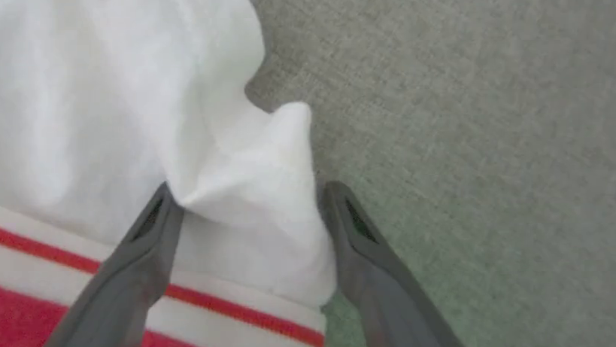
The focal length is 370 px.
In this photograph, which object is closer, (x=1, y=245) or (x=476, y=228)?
(x=1, y=245)

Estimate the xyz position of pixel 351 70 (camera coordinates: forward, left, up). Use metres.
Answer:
(0.111, -0.012, 0.031)

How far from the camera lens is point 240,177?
8.5 cm

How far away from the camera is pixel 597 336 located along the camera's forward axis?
123 millimetres

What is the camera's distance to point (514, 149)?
4.79 inches

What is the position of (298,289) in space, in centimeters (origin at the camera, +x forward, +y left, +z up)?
(9.6, 0.3, -2.9)

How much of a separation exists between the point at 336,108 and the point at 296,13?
0.102ft

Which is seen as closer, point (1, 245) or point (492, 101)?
point (1, 245)

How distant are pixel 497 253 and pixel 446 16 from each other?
0.240ft

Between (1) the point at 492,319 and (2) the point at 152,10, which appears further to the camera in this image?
(1) the point at 492,319

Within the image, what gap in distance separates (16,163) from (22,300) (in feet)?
0.10

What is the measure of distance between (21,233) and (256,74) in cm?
7.1

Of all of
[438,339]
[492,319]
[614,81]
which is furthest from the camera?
[614,81]

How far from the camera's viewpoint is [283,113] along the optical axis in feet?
0.30

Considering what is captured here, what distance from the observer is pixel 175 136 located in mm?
81

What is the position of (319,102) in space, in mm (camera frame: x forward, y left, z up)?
(107, -3, 20)

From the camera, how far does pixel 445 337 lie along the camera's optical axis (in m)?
0.07

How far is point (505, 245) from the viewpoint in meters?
0.12

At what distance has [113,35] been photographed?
0.08 metres

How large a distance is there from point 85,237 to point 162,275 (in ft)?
0.08

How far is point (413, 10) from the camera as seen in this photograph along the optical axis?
0.12 m

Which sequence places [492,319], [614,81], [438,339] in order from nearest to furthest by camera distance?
[438,339] < [492,319] < [614,81]
